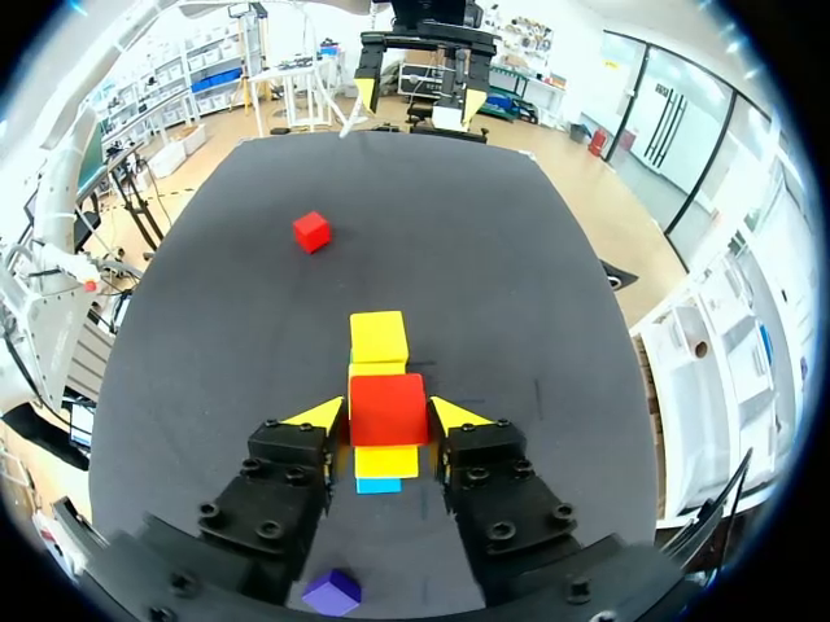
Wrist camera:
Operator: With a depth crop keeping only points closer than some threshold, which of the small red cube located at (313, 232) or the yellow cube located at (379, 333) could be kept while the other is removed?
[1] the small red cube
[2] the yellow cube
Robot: [2] the yellow cube
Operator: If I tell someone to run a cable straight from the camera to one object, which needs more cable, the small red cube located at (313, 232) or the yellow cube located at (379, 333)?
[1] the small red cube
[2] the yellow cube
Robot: [1] the small red cube
